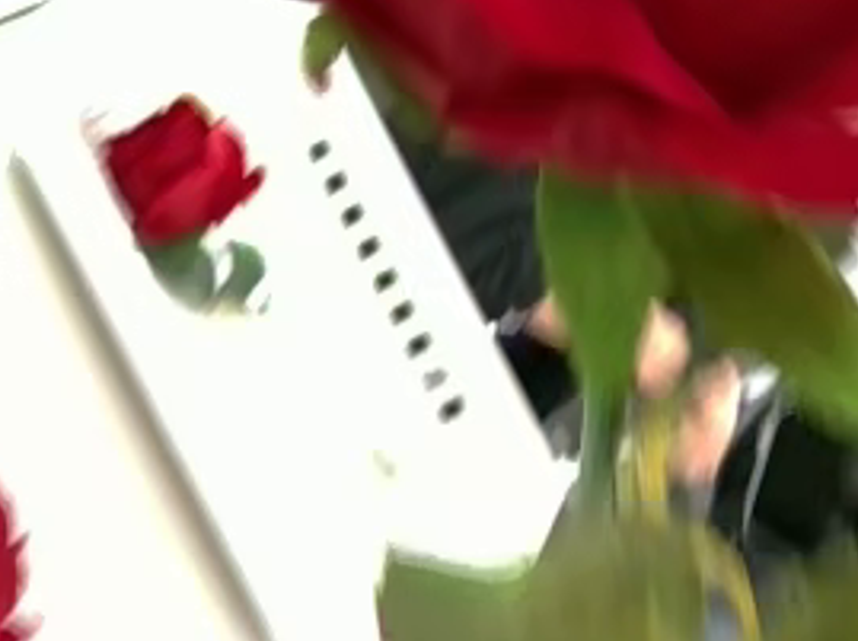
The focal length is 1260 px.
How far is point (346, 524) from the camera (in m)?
0.770
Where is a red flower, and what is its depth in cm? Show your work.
Pixel: (183, 170)
Edges: (126, 202), (239, 138)
Span in pixels = √((239 − 126)² + (202 − 138)²) = 130 px
Physical span ≈ 7.2 cm
Depth = focal length × physical span / span in pixels = 1260 × 7.2 / 130 = 69.8 cm
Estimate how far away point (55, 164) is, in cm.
60.9
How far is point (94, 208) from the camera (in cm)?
60.7
